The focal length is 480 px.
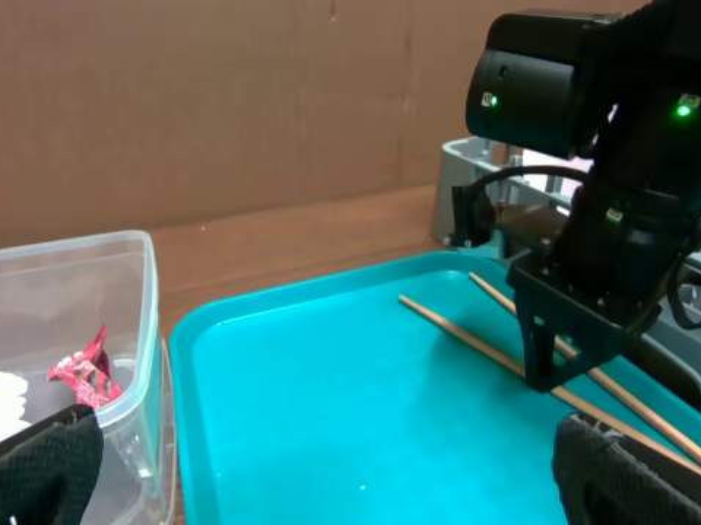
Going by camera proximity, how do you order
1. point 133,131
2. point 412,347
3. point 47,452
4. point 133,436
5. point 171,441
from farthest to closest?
point 133,131, point 412,347, point 171,441, point 133,436, point 47,452

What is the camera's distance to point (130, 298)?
1.124ft

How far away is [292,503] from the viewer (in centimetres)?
25.7

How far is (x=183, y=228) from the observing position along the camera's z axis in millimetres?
577

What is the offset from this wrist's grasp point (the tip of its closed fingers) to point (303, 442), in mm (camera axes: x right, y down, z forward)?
(-25, 78, 198)

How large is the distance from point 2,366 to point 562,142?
1.315 feet

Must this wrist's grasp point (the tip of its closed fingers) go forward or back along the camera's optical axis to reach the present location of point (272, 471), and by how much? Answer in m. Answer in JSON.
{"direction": "forward", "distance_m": 0.179}

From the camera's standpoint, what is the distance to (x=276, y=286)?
0.421m

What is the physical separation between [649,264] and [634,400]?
4.72 inches

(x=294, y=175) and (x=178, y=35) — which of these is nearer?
(x=178, y=35)

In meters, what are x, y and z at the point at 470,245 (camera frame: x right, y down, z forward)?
(0.080, -0.011, 0.322)

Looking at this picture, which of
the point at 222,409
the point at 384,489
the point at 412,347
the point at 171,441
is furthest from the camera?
the point at 412,347

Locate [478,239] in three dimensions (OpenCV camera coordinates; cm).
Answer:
(8.4, -1.5, 31.9)

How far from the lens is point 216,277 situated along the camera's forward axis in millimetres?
475

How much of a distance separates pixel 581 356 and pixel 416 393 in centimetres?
10.6

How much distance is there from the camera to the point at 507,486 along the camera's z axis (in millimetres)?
266

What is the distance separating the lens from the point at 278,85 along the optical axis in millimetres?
552

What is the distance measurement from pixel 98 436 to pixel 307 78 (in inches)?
20.91

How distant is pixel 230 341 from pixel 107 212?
28.8cm

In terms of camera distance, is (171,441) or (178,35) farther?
(178,35)

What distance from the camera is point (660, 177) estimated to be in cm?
22.5

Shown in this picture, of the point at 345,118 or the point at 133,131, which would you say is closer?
the point at 133,131

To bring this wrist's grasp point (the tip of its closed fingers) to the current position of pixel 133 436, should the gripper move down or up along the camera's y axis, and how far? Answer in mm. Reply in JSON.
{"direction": "down", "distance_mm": 41}

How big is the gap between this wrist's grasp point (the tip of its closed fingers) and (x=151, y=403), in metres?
0.149

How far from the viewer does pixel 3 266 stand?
30.9 centimetres

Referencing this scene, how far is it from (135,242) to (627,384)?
0.351 metres

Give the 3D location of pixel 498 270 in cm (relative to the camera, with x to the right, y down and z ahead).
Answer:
(13.5, 0.7, 44.2)
